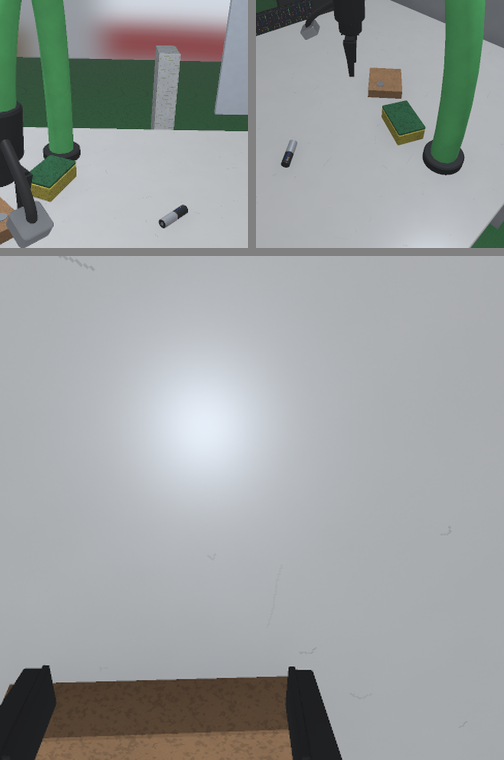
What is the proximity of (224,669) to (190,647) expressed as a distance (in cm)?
1.7

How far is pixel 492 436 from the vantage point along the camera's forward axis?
157 mm

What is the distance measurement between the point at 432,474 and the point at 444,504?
0.01 metres

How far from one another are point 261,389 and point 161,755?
12.8 centimetres

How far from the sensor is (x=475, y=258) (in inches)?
5.25

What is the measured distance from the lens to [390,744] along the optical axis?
22.1cm

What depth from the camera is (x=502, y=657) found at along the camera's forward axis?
202 mm

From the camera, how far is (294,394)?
145 millimetres

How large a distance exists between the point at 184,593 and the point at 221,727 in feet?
0.16

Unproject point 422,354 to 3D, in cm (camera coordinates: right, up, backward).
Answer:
(4.8, 4.3, -14.3)

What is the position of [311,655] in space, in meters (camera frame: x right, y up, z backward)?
(0.023, -0.057, -0.192)

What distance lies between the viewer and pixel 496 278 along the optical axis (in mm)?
136

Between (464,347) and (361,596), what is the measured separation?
0.09m

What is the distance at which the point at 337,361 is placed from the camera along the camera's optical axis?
14.2cm

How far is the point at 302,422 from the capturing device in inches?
5.86

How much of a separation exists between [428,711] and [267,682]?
0.07m

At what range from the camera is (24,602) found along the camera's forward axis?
16.8cm

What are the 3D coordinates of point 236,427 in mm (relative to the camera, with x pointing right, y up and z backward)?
(-5, 24, -147)
